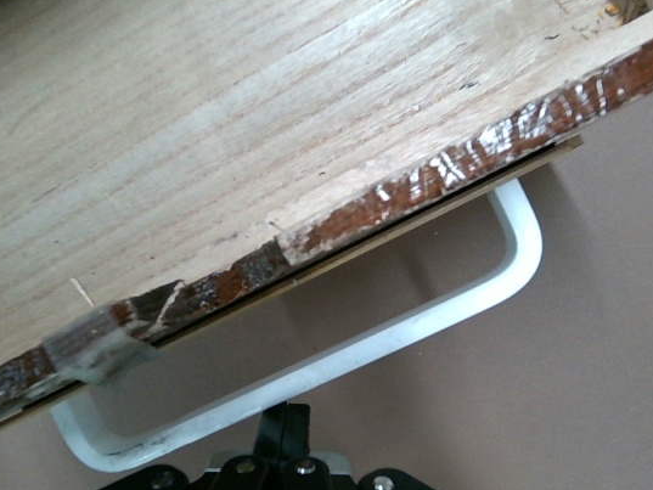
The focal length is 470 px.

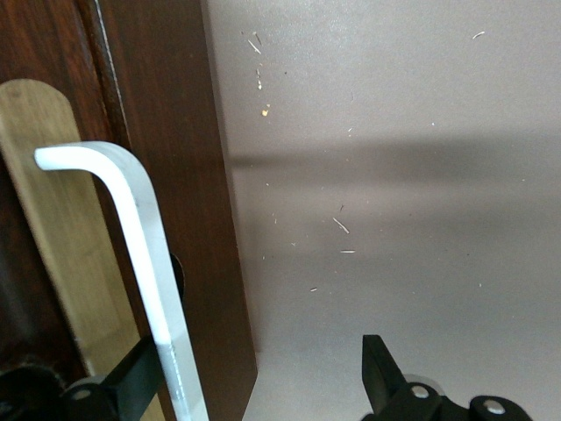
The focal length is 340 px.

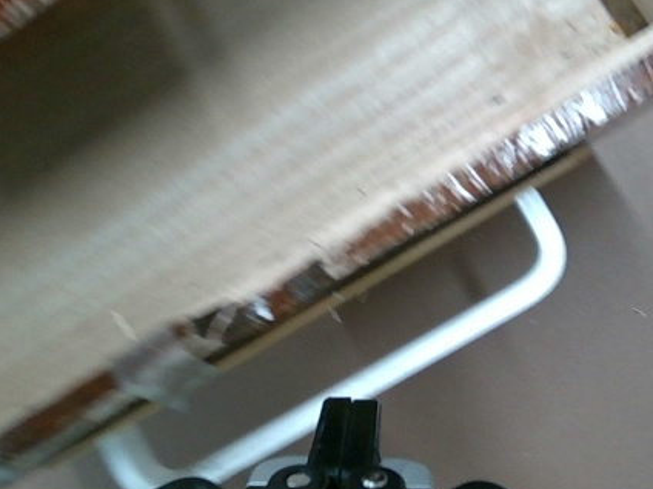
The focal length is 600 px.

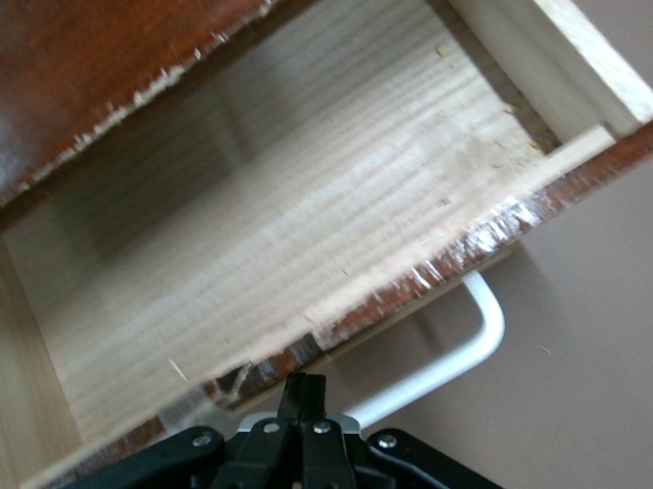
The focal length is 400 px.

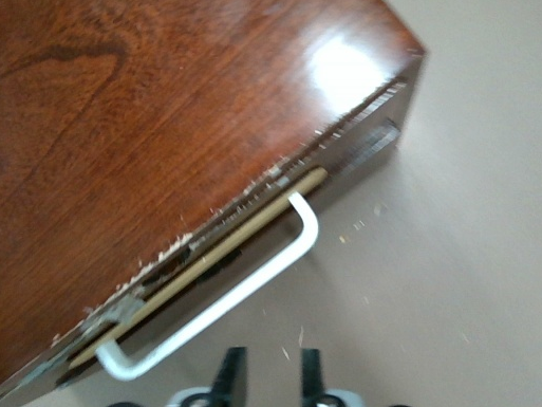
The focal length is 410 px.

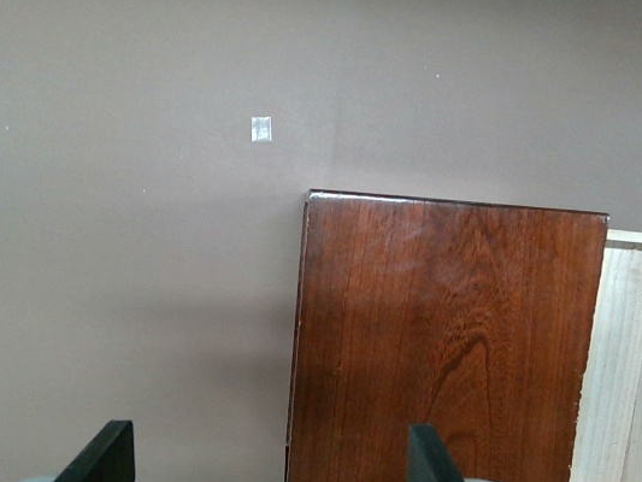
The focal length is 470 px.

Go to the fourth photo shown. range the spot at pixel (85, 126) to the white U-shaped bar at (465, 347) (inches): 10
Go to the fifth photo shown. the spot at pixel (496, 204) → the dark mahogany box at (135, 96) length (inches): 12
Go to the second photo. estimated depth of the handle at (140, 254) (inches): 5
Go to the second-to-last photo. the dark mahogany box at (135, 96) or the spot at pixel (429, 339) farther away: spot at pixel (429, 339)
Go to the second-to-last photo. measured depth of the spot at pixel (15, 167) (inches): 9
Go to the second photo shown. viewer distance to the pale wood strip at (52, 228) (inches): 4
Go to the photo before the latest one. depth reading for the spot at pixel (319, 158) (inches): 8
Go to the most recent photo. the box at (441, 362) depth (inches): 16
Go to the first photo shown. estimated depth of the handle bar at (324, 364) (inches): 6
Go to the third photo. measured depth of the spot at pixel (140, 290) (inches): 10
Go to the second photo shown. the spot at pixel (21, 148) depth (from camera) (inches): 4
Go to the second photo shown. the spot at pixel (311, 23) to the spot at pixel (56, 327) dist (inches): 9
